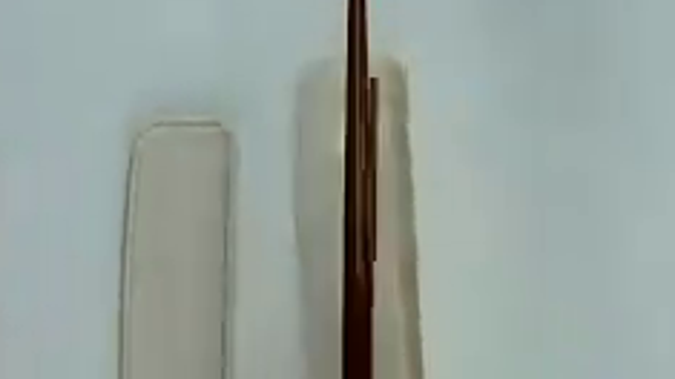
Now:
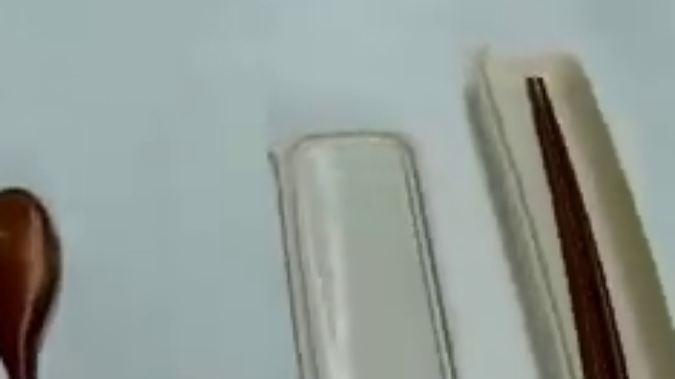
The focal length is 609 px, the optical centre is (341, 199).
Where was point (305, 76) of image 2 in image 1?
[168, 67]
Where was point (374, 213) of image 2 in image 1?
[194, 191]
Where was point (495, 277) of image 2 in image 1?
[283, 256]
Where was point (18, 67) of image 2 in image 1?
out of view
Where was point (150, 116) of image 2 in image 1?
[48, 97]
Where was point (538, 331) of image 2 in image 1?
[311, 308]
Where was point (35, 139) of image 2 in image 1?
out of view
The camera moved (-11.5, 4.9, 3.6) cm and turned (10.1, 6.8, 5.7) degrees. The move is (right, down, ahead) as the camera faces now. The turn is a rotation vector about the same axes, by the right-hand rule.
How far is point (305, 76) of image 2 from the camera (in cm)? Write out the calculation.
Match in image 1: (168, 67)
Lens distortion: too large to triangulate
Estimated depth ≈ 26.2 cm
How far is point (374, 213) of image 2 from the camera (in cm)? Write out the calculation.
Match in image 1: (194, 191)
Lens distortion: small
Without the rotation = (194, 191) rotated by (-10.1, -6.8, -5.7) degrees = (117, 320)
Parallax in x = 117 − 374 = -257 px
Pixels from centre = 117 − 341 = -224 px
Depth = (focal length × move right − pixels from centre × move ahead) ÷ parallax = (609 × (-11.5) − (-224) × 3.6) ÷ (-257) = (-7003.5 − (-806.4)) ÷ (-257) = -6197.1 ÷ (-257) = 24.1 cm
